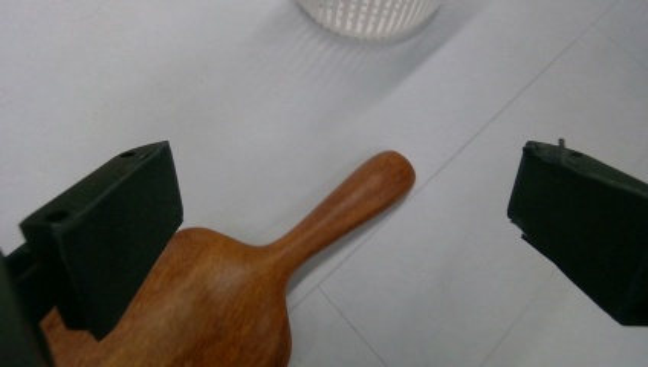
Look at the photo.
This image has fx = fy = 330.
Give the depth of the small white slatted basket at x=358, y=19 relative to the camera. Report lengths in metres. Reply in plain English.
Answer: In camera coordinates, the small white slatted basket at x=358, y=19 has a depth of 0.215 m.
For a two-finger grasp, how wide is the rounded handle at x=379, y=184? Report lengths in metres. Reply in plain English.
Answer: For the rounded handle at x=379, y=184, the width is 0.021 m.
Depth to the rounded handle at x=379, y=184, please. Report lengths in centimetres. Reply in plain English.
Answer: The depth of the rounded handle at x=379, y=184 is 18.7 cm.
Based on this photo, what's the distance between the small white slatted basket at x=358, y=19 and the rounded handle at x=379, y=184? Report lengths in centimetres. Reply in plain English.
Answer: The direct distance between the small white slatted basket at x=358, y=19 and the rounded handle at x=379, y=184 works out to 11.1 cm.
